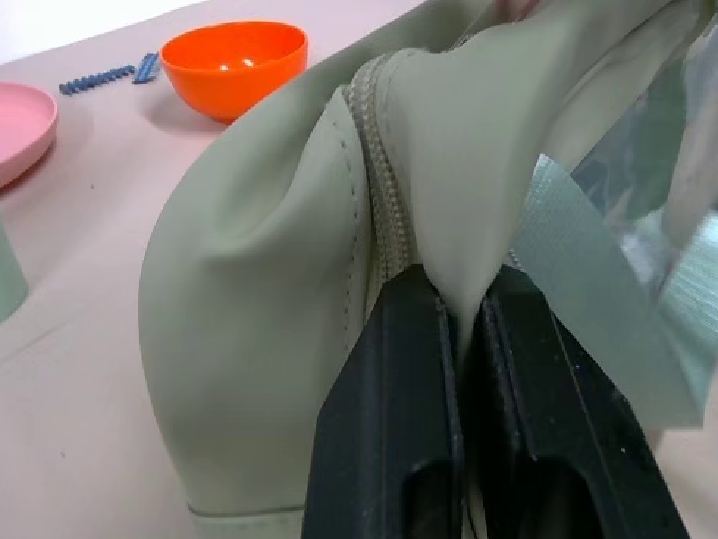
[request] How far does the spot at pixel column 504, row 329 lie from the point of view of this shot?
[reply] 2.7 inches or so.
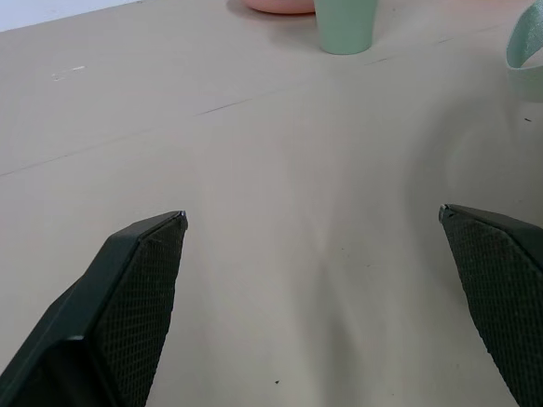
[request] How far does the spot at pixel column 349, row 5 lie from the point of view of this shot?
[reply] 12.6 inches or so.
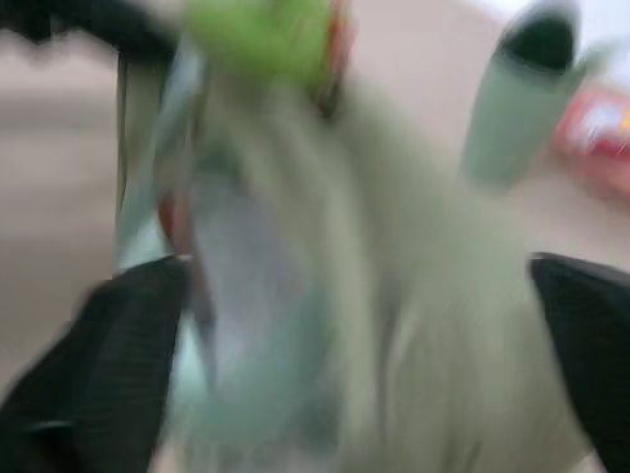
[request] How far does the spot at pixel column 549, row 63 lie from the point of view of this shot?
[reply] 14.3 inches or so.
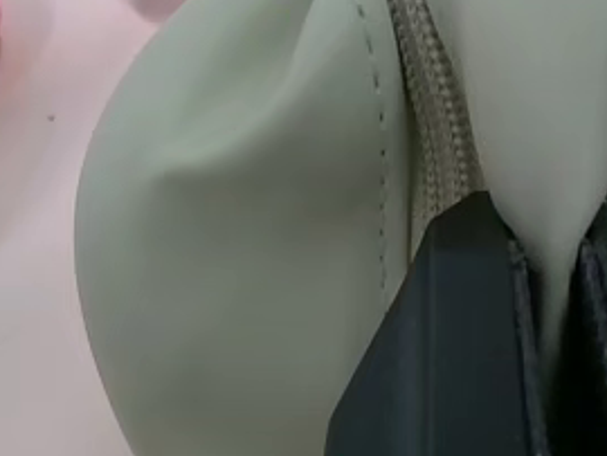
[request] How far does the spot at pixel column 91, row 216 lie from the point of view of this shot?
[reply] 4.5 inches or so.
